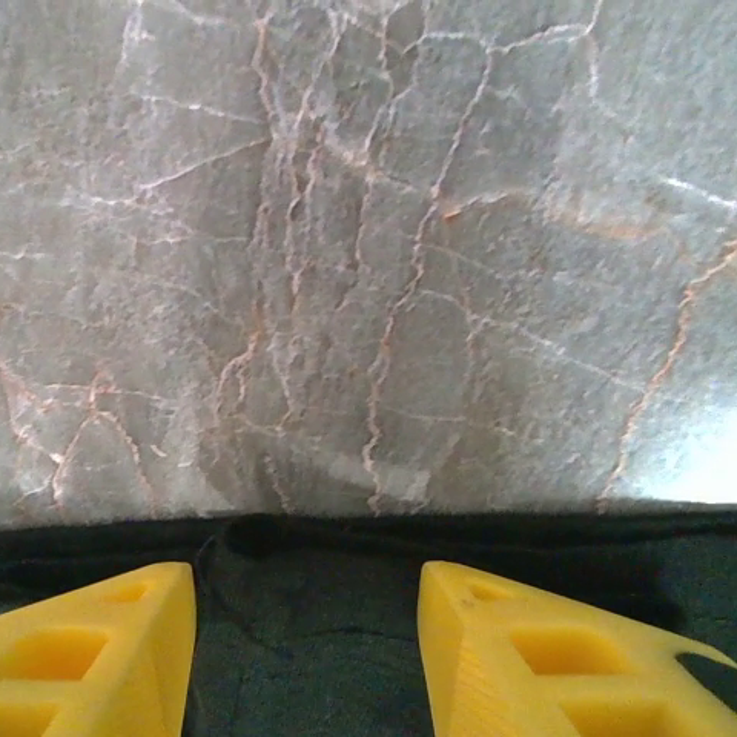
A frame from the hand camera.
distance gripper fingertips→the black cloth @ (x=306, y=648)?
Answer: 1.7 cm
